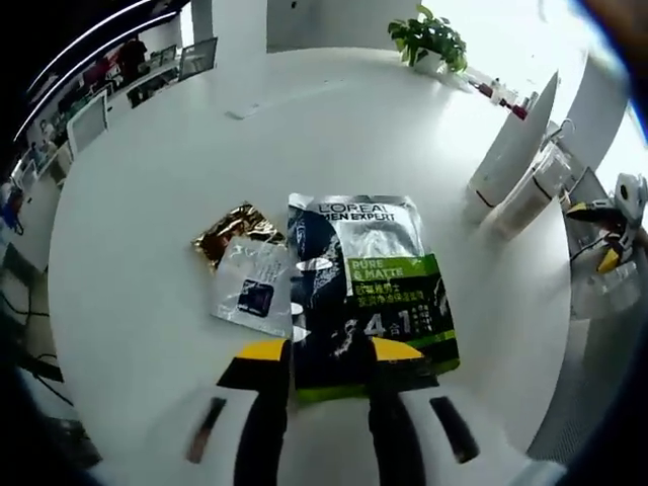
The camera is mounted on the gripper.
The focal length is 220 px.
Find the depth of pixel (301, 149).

22.4 centimeters

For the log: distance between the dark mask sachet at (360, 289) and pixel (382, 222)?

6.3 centimeters

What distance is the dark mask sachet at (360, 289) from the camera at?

14.2 centimeters

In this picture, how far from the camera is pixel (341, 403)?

10.7 centimeters

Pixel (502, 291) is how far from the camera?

15.1 centimeters

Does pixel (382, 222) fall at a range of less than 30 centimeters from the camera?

yes

